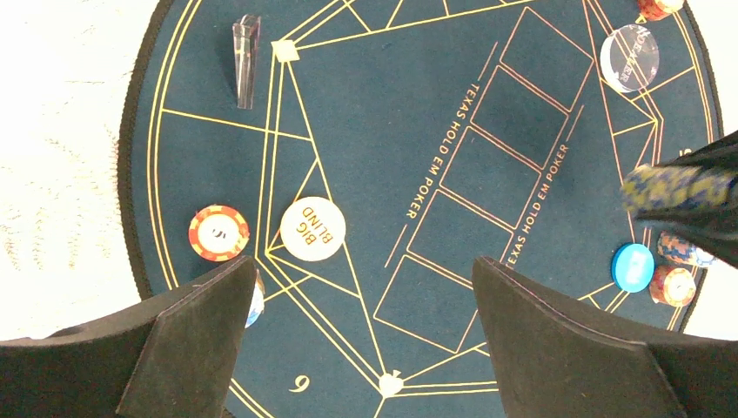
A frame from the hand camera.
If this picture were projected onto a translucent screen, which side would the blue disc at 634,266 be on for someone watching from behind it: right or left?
Left
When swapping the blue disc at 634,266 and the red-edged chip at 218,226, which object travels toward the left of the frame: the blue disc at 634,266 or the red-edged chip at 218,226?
The blue disc
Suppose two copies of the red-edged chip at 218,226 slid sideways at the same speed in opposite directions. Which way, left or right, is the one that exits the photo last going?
Right
